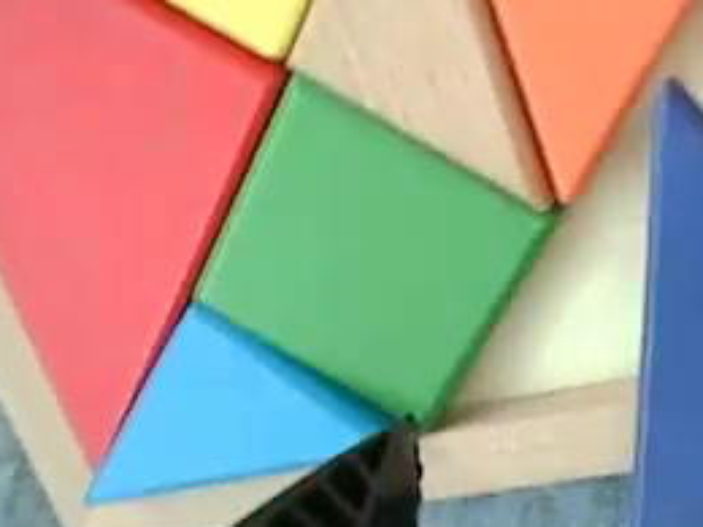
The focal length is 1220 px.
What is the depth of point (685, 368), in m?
0.128
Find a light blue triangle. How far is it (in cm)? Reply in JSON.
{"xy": [228, 409], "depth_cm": 15.8}
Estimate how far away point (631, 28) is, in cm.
13.0
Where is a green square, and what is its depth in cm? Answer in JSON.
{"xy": [366, 255], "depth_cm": 14.7}
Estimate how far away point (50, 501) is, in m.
0.188
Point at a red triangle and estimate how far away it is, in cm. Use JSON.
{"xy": [95, 120], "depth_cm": 14.9}
